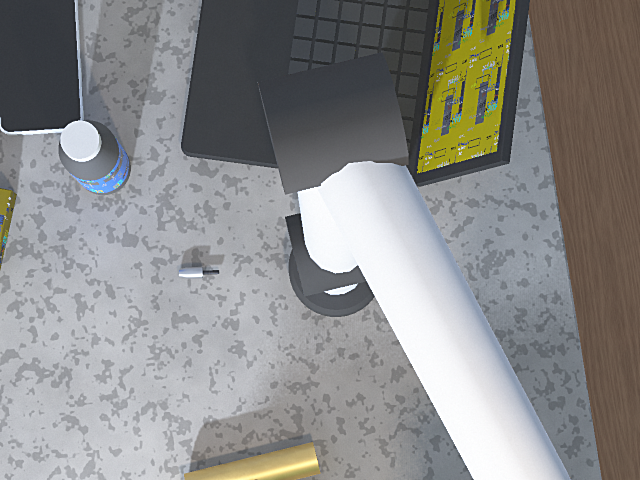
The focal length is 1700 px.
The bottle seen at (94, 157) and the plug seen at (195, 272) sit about 16 cm from each other.
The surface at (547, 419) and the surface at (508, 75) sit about 32 cm from each other.
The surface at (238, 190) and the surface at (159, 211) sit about 7 cm from each other.
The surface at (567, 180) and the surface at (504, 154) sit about 98 cm from each other.
